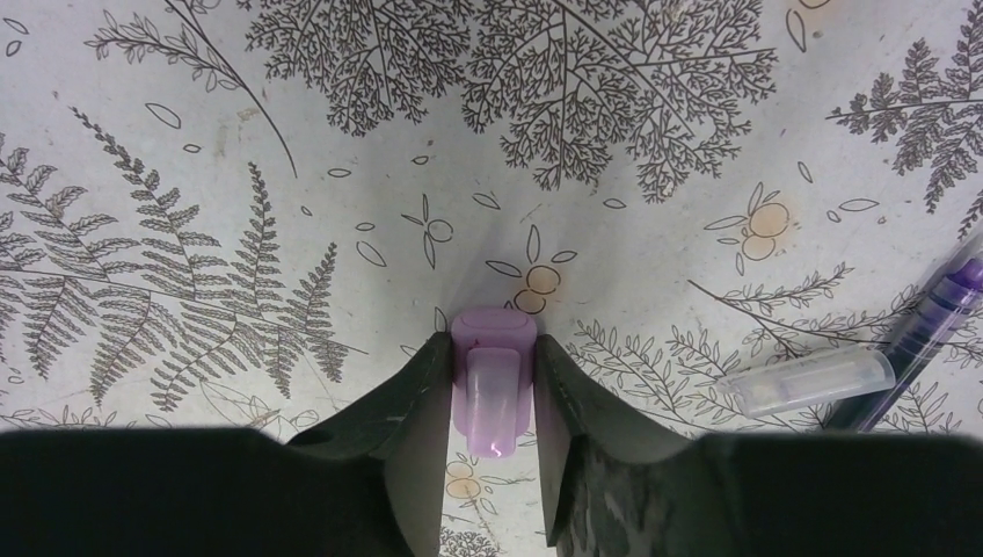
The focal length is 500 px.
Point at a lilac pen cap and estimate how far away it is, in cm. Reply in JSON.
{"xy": [493, 331], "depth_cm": 13.5}
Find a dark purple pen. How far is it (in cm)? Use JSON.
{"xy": [953, 298], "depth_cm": 13.1}
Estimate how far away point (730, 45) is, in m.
0.110
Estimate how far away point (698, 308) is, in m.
0.143
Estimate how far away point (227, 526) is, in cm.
3.2
